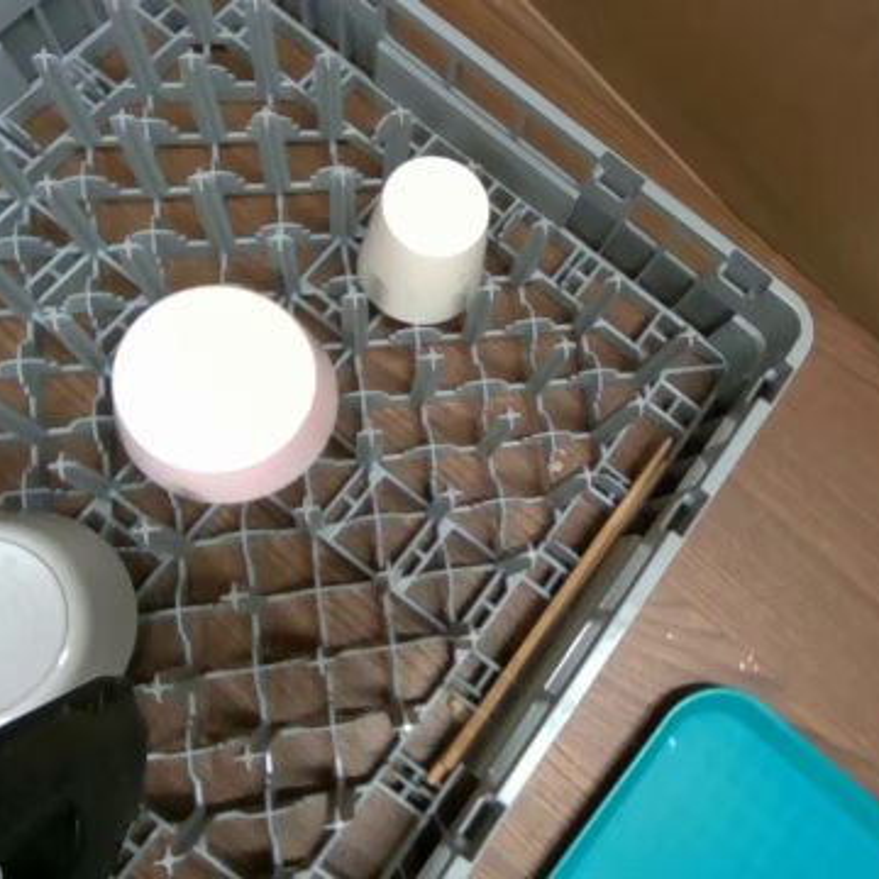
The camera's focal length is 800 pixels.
Q: Suppose a check flags an error unless the pink cup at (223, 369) sits right of the gripper from the camera's view. Would the check pass?
A: No
Q: Is the pink cup lost if only the right half of the frame is kept?
A: Yes
